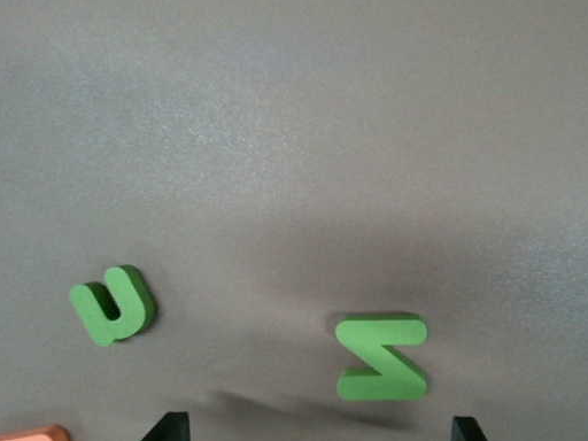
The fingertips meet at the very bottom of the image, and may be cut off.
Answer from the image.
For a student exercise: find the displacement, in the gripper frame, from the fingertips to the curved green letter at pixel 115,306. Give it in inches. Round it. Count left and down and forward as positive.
[3, -2, 0]

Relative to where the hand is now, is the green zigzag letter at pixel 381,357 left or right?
right

